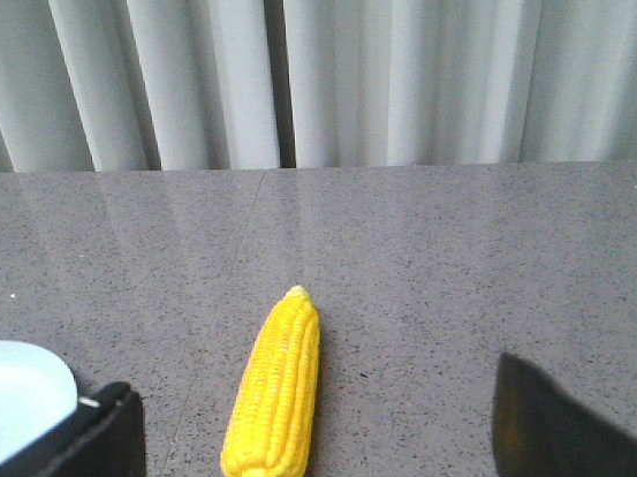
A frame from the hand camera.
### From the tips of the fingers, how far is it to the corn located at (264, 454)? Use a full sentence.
The corn located at (264, 454) is located 0.203 m from the end effector's fingertips.

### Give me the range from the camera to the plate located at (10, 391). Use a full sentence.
The image puts the plate located at (10, 391) at a depth of 0.410 m.

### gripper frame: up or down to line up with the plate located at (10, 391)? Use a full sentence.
In gripper coordinates, the vertical direction toward the plate located at (10, 391) is down.

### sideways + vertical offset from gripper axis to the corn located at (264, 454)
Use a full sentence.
The alignment correction needed for the corn located at (264, 454) in the gripper's own frame is 0.029 m left and 0.132 m down.

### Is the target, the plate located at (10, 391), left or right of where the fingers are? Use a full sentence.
To reach the plate located at (10, 391), the hand has to go left.

